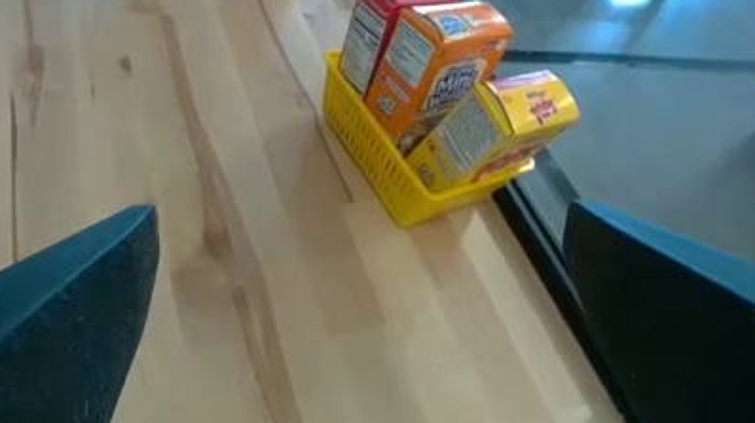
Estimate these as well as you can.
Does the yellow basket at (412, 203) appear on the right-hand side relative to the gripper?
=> Yep.
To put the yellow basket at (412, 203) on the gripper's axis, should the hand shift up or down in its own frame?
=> Move down.
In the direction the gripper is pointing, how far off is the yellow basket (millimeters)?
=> 295 millimetres along the approach axis.
